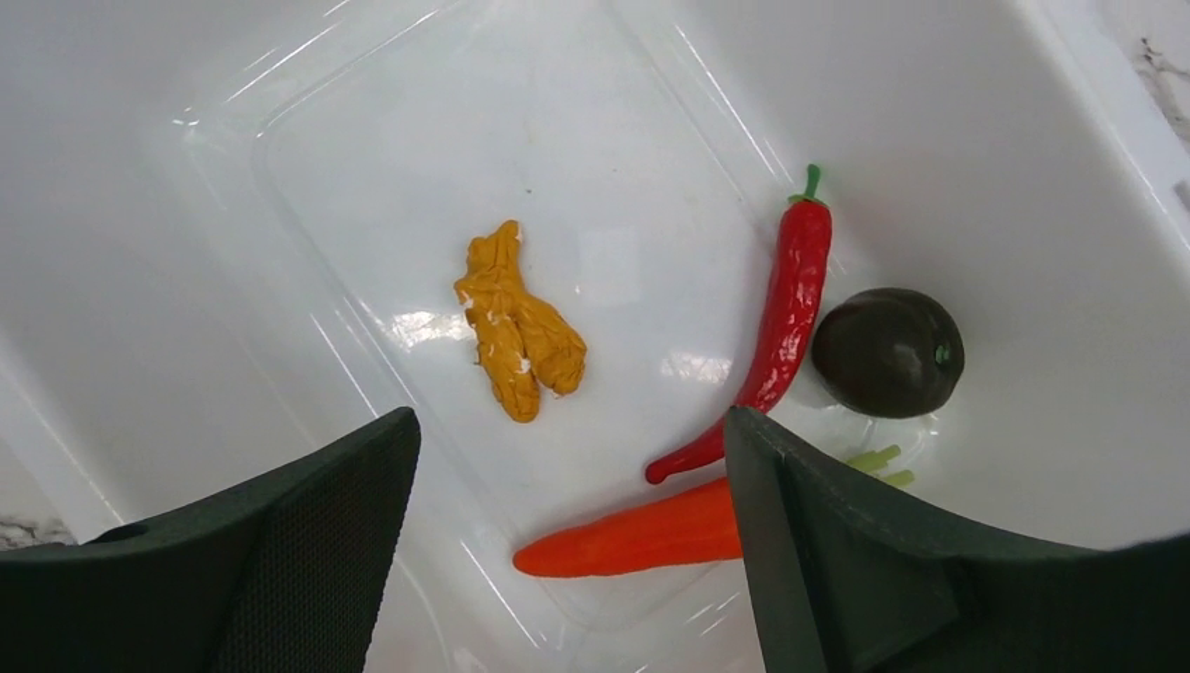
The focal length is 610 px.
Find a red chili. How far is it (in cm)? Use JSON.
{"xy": [786, 316], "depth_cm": 29.3}
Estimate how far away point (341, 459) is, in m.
0.105
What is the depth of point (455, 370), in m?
0.300
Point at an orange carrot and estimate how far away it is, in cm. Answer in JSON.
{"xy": [640, 537], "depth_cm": 28.3}
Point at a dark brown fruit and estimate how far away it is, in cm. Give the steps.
Pixel: (887, 351)
Edge pixels: (887, 288), (887, 418)
Span in pixels = 418 − 288 = 130 px
True span ≈ 6.0 cm
Distance from the camera = focal length × true span / span in pixels = 610 × 6.0 / 130 = 28.2 cm
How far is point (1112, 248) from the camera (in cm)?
20.4
